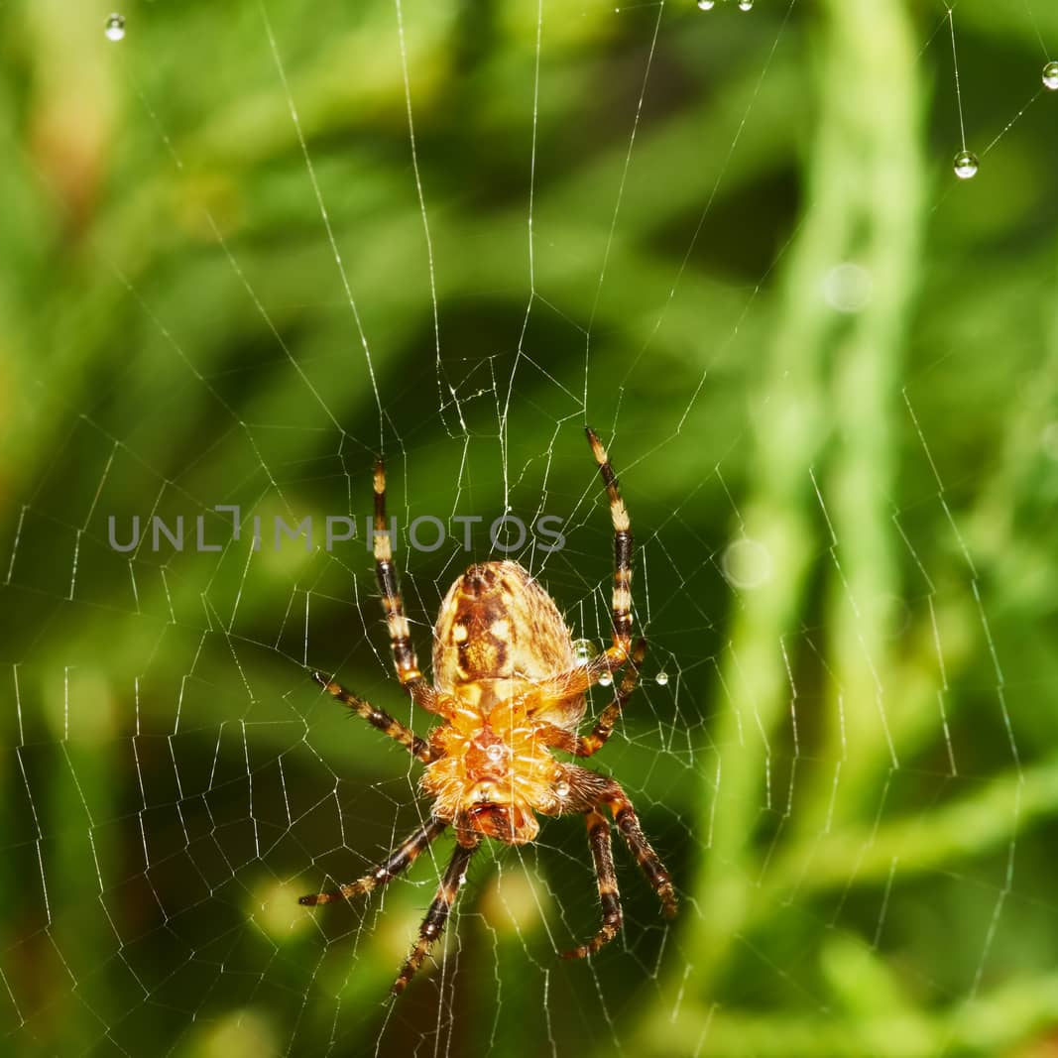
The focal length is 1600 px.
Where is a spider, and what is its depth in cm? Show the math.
Position in the image: (510, 722)
Edges: (396, 994), (591, 431)
Span in the image = √((591 - 396)² + (994 - 431)²) = 596 px
Real span ≈ 2.6 cm
Distance = focal length · real span / span in the image = 1600 · 2.6 / 596 = 7.0 cm
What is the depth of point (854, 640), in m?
0.058
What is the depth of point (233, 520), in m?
0.064
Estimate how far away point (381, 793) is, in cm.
7.0
